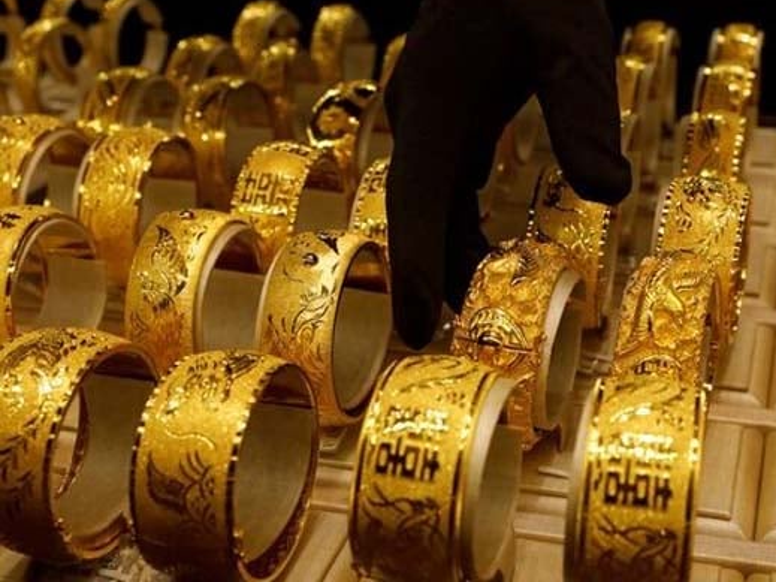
By my estimate, the gold bangle @ 223,466 is 21.3in from the camera.
